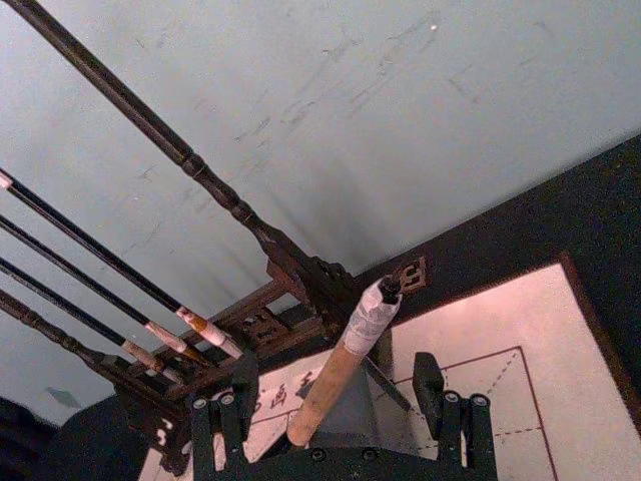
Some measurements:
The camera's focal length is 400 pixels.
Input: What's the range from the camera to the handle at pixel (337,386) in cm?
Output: Approximately 18.1 cm.
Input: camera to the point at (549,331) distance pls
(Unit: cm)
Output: About 23.3 cm from the camera.
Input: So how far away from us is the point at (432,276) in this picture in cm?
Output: Around 34.1 cm.
